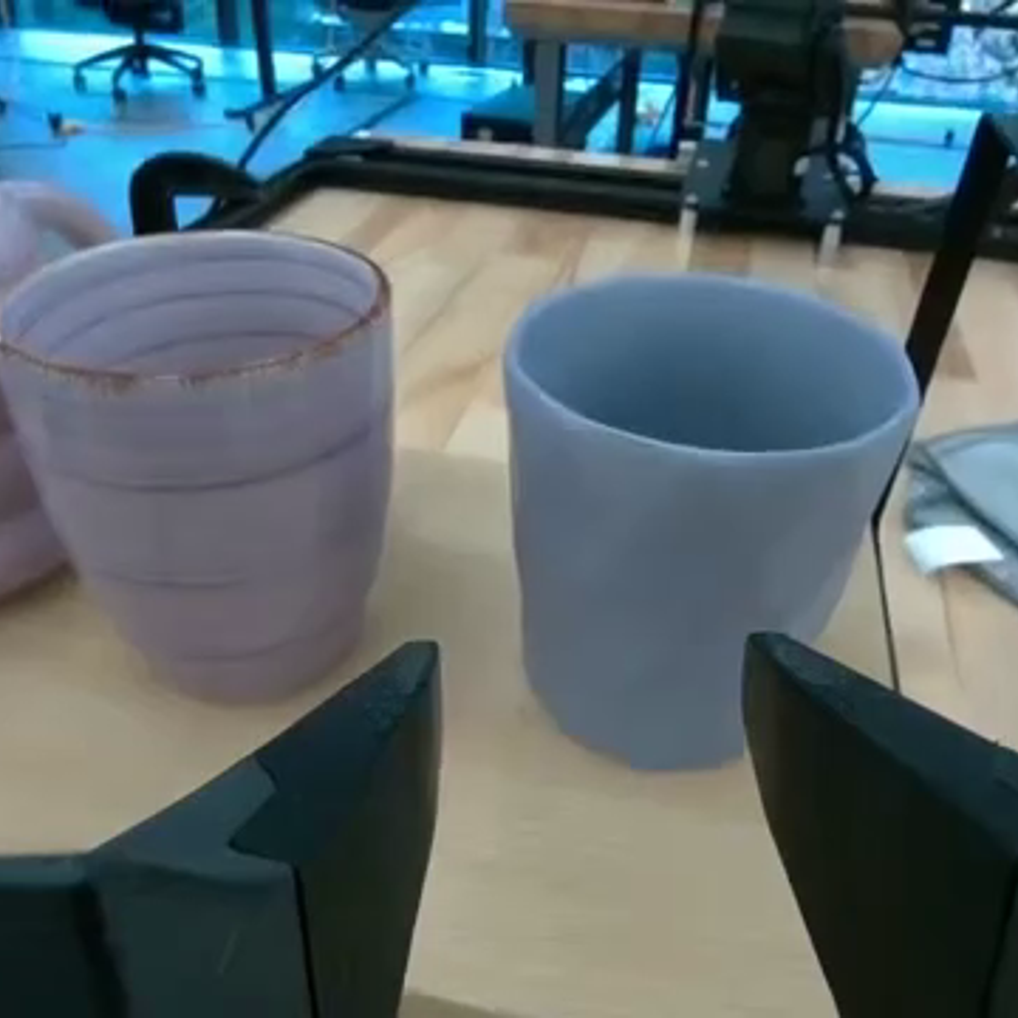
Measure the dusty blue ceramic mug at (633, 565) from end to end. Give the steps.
True span ≈ 12.4 cm
Edge pixels: (563, 729), (754, 285)
Span in pixels = √((754 - 563)² + (729 - 285)²) = 483 px
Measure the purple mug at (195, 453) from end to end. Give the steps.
True span ≈ 12.1 cm
Edge pixels: (185, 237), (207, 697)
Span in pixels = √((207 - 185)² + (697 - 237)²) = 461 px
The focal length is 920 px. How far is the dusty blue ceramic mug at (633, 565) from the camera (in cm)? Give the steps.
Depth = focal length × true span / span in pixels = 920 × 12.4 / 483 = 23.6 cm
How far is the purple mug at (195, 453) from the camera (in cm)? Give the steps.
Depth = focal length × true span / span in pixels = 920 × 12.1 / 461 = 24.1 cm
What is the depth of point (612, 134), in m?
3.110
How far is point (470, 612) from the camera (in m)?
0.283
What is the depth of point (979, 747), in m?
0.075
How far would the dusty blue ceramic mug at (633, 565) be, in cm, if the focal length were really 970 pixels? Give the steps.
Depth = focal length × true span / span in pixels = 970 × 12.4 / 483 = 24.9 cm
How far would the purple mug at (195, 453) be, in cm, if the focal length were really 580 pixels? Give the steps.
Depth = focal length × true span / span in pixels = 580 × 12.1 / 461 = 15.2 cm
